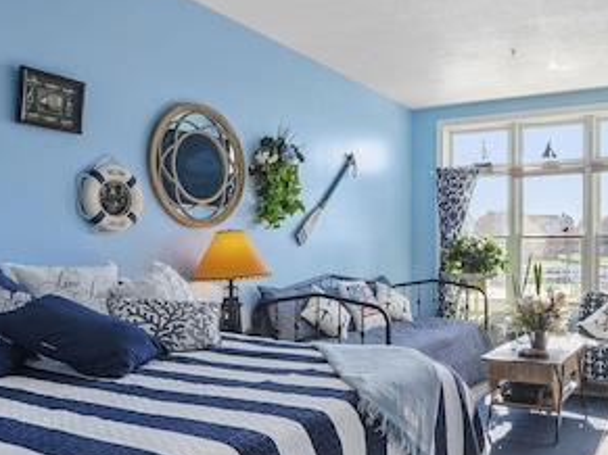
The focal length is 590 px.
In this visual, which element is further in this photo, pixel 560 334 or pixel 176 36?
pixel 560 334

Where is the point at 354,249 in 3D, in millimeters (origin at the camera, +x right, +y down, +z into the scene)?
(477, 190, 5207)

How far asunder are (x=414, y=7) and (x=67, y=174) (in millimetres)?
2152

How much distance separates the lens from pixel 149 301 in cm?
260

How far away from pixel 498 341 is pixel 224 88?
366 cm

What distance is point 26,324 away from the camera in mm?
2180

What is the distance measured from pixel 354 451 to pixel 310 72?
11.7 ft

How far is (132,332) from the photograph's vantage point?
87.4 inches

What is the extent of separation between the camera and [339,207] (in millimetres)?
5027

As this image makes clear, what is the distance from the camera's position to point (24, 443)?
4.74 ft

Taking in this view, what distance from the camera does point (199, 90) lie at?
381 cm

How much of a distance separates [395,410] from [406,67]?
3579 millimetres

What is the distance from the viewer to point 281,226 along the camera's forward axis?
4435mm

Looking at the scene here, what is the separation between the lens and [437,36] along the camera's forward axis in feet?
13.2

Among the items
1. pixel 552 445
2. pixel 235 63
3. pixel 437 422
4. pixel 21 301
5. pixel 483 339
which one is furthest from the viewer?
pixel 483 339

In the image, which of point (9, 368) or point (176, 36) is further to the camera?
point (176, 36)

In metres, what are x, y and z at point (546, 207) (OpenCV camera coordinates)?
(2.40, -0.20, 5.50)

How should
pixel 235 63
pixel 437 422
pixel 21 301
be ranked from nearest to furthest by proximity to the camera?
pixel 437 422 → pixel 21 301 → pixel 235 63

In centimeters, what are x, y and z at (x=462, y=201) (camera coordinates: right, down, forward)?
(161, -26, 572)

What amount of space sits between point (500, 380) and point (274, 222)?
1.87 m

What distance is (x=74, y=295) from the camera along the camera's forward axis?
268 centimetres

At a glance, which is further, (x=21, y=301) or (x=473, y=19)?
(x=473, y=19)

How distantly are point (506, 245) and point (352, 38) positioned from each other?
9.01ft
